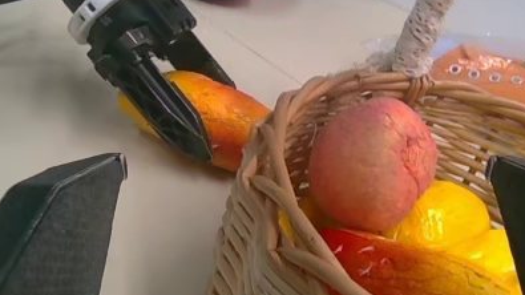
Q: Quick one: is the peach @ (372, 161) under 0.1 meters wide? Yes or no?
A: Yes.
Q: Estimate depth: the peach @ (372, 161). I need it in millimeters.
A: 235 millimeters.
